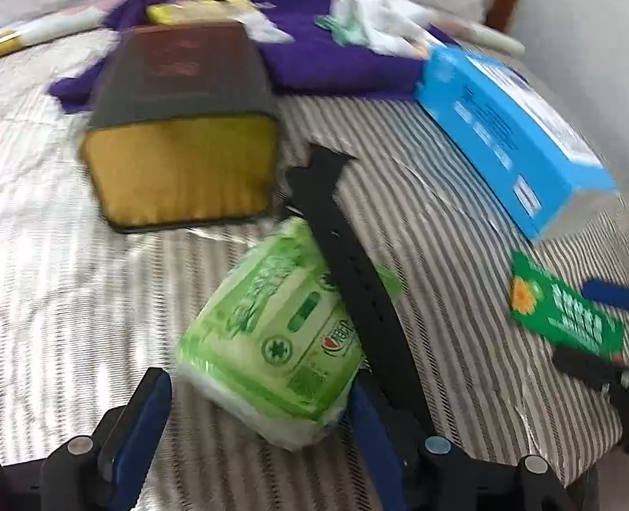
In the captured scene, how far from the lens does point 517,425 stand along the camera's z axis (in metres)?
0.138

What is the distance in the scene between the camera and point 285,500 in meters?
0.105

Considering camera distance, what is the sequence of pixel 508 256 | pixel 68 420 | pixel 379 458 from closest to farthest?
pixel 379 458 → pixel 68 420 → pixel 508 256

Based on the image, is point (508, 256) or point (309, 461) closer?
point (309, 461)

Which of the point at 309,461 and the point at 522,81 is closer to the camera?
the point at 309,461

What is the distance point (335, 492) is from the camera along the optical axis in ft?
0.361

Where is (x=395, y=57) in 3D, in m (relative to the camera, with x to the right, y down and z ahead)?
(0.068, -0.153, 0.243)

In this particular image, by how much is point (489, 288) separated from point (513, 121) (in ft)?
0.346

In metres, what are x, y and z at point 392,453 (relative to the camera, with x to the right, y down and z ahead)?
(0.020, 0.047, 0.075)

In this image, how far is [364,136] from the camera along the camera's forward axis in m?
0.232

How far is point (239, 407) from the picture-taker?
0.100 meters

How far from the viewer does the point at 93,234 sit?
5.91 inches

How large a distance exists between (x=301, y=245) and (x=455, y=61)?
0.198 metres

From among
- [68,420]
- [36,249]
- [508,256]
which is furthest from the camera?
[508,256]

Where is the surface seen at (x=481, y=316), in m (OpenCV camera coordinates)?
(0.087, 0.029, 0.168)

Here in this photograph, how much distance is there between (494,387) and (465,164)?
0.161 meters

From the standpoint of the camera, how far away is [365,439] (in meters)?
0.094

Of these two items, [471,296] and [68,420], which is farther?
[471,296]

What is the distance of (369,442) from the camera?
0.092 metres

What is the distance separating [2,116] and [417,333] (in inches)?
13.56

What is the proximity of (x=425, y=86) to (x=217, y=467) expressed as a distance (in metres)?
0.290

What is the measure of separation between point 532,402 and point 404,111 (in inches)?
8.85

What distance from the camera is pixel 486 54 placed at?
45.6 centimetres
